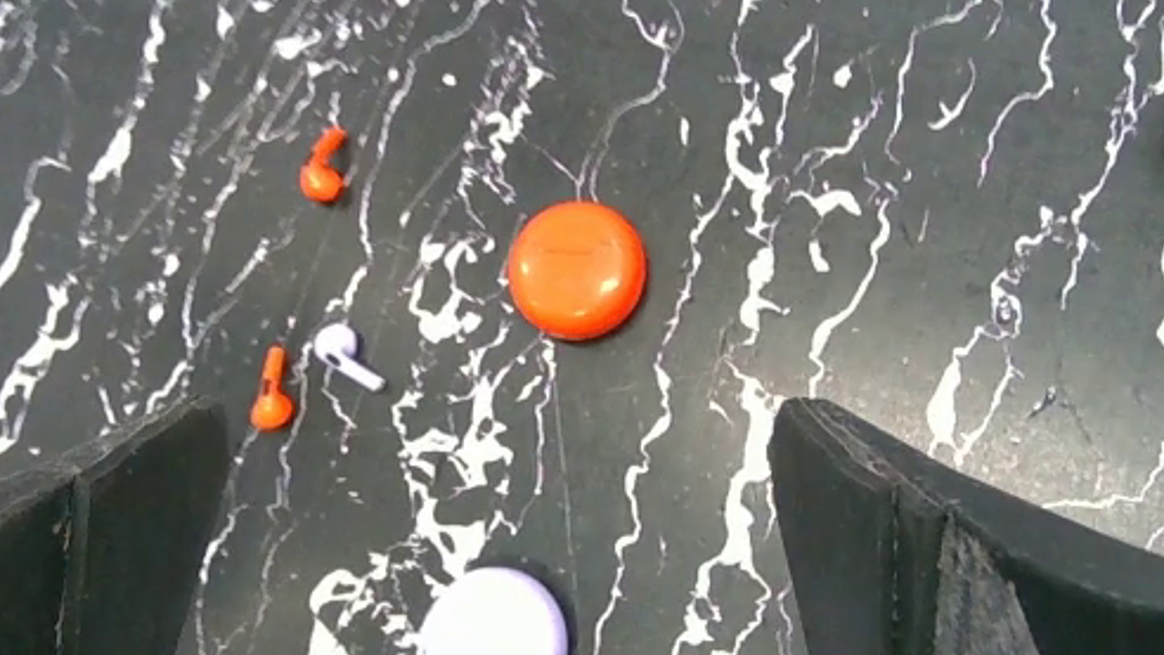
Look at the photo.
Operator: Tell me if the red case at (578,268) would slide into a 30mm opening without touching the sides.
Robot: no
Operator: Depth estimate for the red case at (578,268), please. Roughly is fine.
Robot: 324mm
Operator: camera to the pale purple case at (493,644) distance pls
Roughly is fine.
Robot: 304mm
